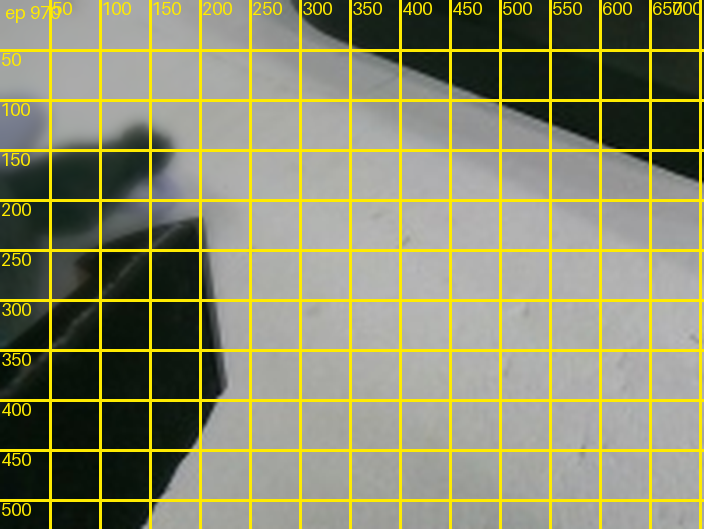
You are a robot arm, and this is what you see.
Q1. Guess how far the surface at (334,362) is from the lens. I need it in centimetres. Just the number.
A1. 19.4

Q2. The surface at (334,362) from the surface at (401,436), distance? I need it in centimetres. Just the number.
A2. 2.8

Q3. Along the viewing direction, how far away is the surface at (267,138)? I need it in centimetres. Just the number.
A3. 26.2

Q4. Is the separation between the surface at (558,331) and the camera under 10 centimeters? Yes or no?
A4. no

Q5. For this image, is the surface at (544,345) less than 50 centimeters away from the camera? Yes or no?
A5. yes

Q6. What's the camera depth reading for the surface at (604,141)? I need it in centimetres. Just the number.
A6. 23.1

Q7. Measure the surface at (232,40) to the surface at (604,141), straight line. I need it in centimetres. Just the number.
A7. 15.8

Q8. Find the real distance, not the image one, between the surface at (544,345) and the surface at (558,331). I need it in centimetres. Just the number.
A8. 0.6

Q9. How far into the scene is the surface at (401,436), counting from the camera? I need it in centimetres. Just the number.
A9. 17.7

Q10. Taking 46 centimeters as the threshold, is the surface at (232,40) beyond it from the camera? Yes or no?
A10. no

